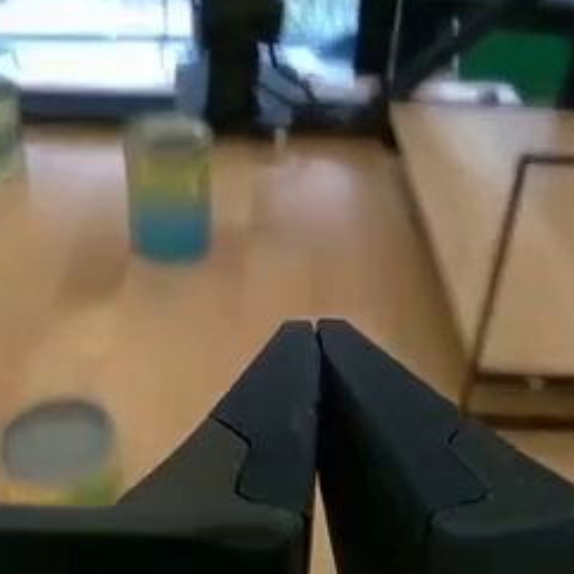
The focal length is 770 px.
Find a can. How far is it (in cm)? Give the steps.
Position in the image: (58, 449)
Edges: (1, 453), (117, 453)
Size in pixels = 117 - 1 = 116 px
Physical size ≈ 6.2 cm
Distance = focal length · physical size / size in pixels = 770 · 6.2 / 116 = 41.2 cm
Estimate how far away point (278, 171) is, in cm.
75.3
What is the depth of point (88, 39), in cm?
342.3
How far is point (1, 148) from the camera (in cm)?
69.5
